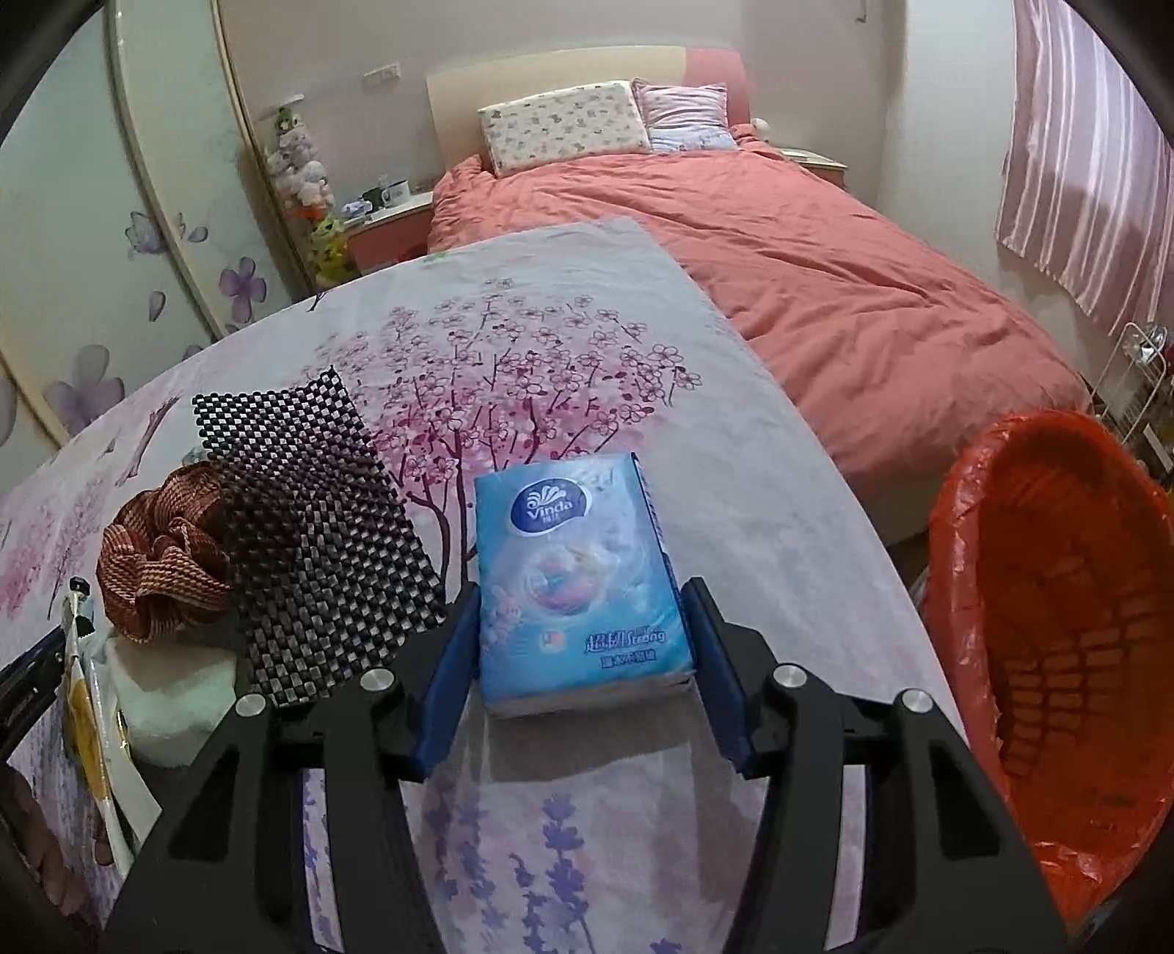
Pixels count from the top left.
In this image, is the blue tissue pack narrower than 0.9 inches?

No

